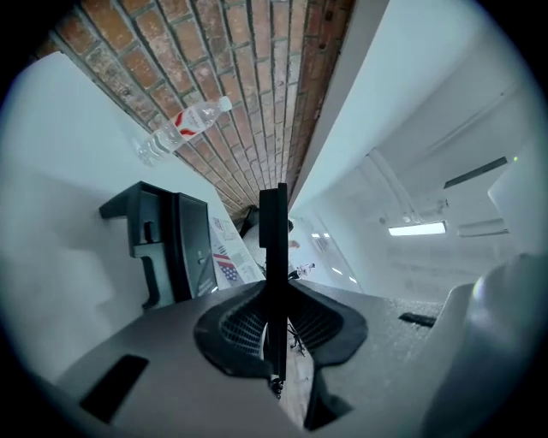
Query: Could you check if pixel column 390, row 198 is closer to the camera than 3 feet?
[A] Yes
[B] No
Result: B
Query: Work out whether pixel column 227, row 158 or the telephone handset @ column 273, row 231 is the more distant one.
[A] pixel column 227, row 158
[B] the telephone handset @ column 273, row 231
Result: A
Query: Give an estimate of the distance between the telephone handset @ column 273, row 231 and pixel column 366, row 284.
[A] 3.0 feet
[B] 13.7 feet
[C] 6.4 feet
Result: B
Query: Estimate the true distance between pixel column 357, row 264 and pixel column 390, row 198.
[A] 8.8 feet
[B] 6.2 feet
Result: B
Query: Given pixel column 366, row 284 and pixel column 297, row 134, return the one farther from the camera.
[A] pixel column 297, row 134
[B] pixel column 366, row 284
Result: B
